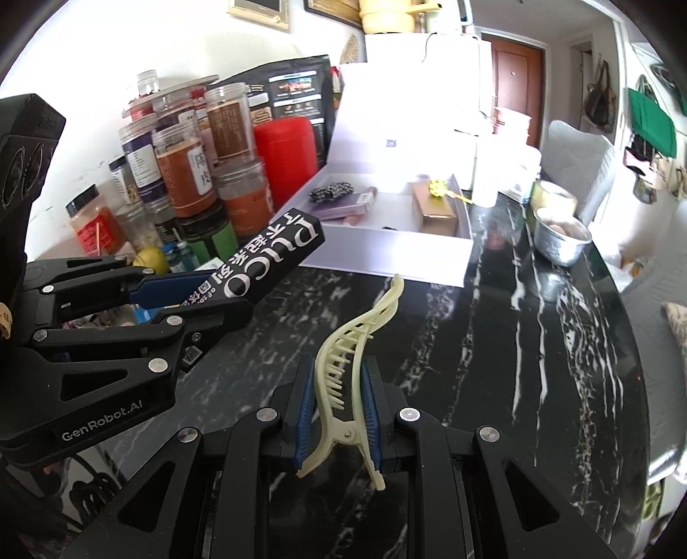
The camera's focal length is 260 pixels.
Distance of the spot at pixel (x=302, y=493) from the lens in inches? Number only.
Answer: 5.5
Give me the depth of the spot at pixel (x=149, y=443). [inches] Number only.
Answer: 6.4
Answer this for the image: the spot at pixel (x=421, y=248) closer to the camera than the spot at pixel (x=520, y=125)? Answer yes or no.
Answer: yes
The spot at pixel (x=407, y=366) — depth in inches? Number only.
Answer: 8.2
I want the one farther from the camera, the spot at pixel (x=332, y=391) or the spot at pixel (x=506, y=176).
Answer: spot at pixel (x=506, y=176)
